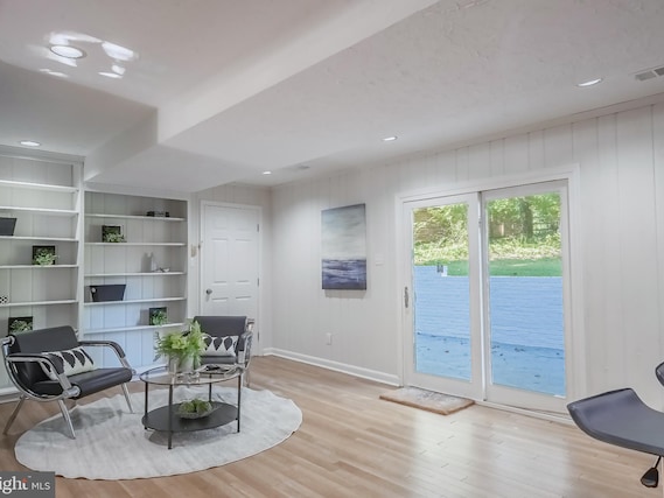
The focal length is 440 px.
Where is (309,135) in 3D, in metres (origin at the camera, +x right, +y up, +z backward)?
(-0.16, 0.85, -3.33)

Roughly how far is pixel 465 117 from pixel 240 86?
1.80 meters

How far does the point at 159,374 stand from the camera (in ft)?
11.9

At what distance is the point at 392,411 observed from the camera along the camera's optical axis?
395 cm

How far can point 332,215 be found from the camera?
18.4 ft

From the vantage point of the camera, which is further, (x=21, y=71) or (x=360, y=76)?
(x=21, y=71)

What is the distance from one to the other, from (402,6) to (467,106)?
1110 millimetres

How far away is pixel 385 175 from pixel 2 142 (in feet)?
12.7

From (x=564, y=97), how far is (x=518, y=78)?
1.01 metres

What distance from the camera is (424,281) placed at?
4.61 metres

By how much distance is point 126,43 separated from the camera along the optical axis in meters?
2.43

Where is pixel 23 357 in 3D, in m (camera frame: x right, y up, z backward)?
(-2.35, -0.83, -3.47)

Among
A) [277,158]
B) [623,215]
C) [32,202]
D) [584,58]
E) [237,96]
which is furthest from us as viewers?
[32,202]

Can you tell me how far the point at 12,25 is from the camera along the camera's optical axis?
2.26 meters

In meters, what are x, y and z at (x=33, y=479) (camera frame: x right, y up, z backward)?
(-1.78, -1.38, -2.70)

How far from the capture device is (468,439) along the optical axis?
326 cm

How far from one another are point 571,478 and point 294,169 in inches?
162

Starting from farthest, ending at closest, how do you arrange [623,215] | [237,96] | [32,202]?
[32,202]
[623,215]
[237,96]

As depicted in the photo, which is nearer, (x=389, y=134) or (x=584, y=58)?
(x=584, y=58)

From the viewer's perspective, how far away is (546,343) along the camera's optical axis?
3696 mm

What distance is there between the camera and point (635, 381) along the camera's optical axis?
10.4 feet

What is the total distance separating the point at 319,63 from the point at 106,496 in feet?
8.66

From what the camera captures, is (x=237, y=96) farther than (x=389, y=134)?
No
